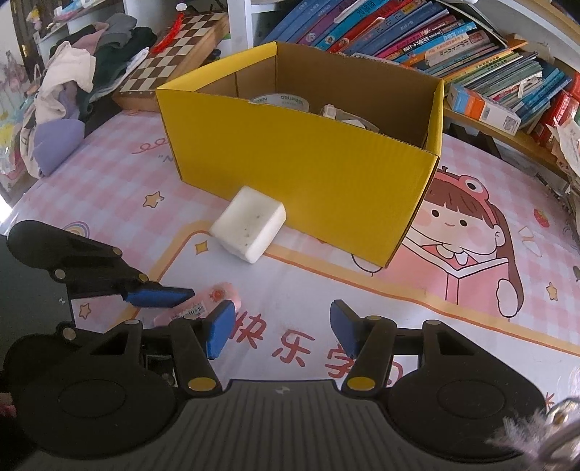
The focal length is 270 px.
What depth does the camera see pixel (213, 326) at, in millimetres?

102 mm or so.

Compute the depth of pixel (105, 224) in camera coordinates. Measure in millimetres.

Its depth is about 260 mm.

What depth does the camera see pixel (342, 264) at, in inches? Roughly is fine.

That's 9 in.

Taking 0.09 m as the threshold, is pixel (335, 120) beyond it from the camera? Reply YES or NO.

YES

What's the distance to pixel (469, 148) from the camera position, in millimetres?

359 mm, roughly.

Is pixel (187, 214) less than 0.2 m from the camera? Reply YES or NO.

NO

